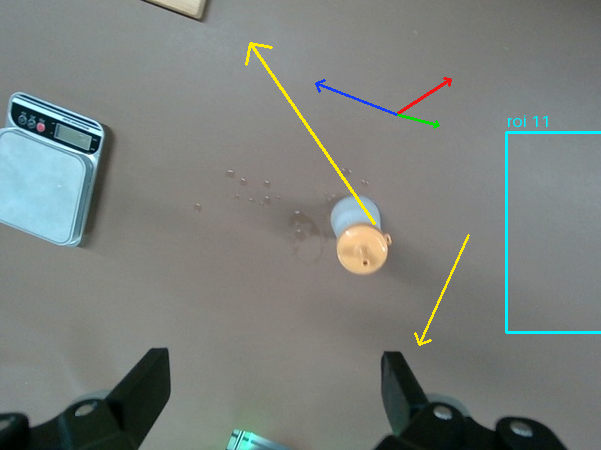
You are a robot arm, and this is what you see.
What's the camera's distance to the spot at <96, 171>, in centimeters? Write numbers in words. Fifty-four centimetres.
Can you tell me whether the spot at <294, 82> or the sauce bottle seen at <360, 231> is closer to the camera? The sauce bottle seen at <360, 231>.
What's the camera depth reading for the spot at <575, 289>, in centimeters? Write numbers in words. Fifty-three centimetres.
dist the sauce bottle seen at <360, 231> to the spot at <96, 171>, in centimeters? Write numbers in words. Forty-one centimetres.
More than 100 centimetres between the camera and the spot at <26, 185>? No.
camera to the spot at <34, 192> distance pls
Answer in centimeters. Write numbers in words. Fifty-four centimetres.
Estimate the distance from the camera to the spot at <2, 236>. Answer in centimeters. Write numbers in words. Sixty centimetres.
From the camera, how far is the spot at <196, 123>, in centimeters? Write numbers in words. Fifty-three centimetres.
